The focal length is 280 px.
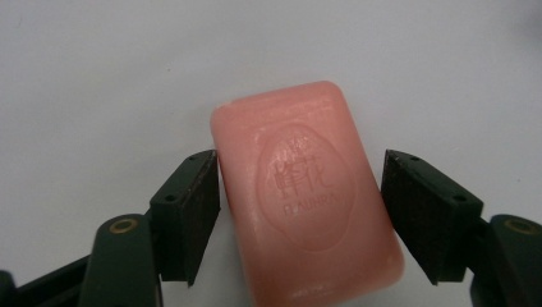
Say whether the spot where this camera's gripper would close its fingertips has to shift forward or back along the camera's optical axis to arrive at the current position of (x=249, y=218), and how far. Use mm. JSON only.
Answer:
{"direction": "back", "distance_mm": 22}

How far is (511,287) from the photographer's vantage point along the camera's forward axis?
49 mm

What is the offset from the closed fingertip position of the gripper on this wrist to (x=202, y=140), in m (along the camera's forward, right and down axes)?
(0.012, -0.041, -0.014)

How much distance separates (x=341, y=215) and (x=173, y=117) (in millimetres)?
89

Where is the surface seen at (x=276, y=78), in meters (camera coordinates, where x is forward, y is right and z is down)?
(0.136, 0.003, -0.037)

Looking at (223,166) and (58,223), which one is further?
(58,223)

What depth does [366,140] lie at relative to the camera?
0.426 ft

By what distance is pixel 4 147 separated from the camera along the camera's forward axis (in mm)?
121

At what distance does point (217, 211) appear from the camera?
0.097 metres

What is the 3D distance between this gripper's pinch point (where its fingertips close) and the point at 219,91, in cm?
5.4

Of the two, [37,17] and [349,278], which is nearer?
[349,278]

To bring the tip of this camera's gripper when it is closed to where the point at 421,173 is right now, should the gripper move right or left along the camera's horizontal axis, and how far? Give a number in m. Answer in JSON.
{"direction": "right", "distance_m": 0.032}

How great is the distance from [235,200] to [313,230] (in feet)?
0.081

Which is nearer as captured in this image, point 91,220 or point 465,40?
point 91,220

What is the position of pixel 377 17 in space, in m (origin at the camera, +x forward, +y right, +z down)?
(0.150, 0.058, -0.074)

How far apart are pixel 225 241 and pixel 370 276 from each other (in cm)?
5.8

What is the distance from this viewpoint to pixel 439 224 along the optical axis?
0.068 metres

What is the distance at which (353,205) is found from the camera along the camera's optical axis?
0.082m

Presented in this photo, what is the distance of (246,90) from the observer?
134mm

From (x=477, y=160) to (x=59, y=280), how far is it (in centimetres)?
15.9

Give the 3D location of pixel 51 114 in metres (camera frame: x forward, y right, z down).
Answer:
(0.126, -0.101, -0.018)

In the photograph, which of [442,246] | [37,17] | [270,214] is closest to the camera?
[442,246]

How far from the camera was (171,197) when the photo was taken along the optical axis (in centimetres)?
6.8

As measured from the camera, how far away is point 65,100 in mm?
129

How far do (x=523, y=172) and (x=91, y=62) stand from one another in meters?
0.212

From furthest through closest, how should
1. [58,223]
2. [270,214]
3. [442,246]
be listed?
1. [58,223]
2. [270,214]
3. [442,246]

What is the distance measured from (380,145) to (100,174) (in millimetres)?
126
